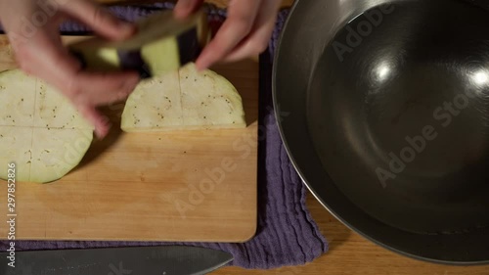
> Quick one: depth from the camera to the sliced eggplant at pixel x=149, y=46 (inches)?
21.6 in
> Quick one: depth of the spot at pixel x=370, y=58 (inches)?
23.8 in
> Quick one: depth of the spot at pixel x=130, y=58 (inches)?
21.8 in
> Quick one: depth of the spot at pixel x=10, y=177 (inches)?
24.7 in
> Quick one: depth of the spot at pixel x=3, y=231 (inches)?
24.9 in
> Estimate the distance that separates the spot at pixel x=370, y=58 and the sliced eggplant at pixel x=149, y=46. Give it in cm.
18.3 cm
